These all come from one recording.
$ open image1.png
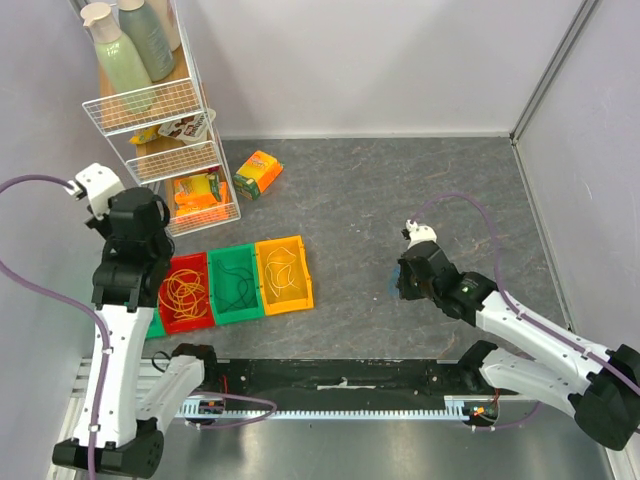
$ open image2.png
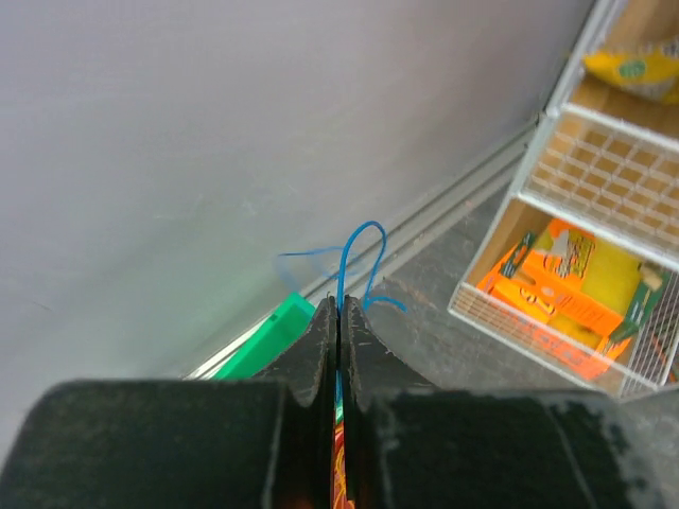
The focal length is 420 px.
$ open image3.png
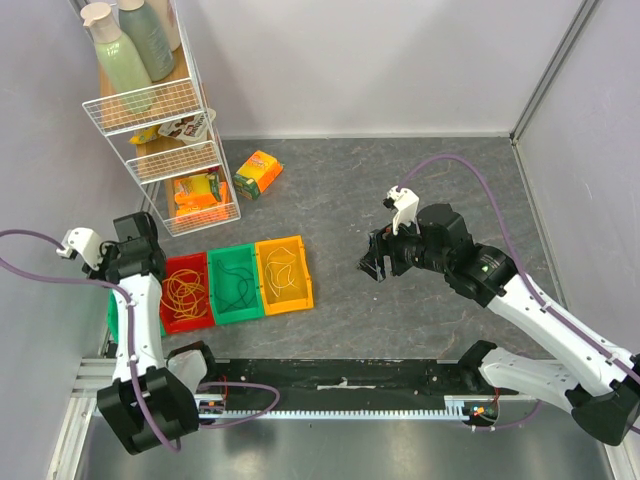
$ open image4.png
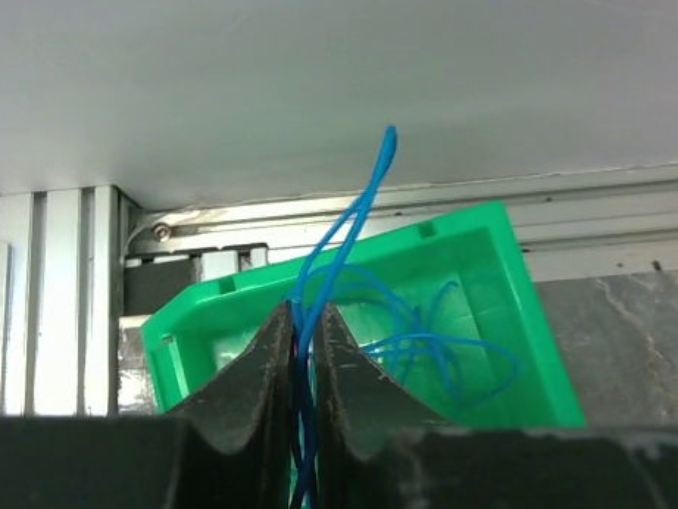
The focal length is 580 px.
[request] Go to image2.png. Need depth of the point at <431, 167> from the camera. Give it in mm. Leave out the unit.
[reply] 568
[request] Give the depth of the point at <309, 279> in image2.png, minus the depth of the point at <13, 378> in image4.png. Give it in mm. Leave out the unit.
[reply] 251
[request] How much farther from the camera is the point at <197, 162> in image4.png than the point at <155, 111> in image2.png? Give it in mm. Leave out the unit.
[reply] 55
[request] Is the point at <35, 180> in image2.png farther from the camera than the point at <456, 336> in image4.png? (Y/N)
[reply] N
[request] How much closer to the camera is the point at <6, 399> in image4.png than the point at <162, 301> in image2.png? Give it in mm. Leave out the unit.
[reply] 84
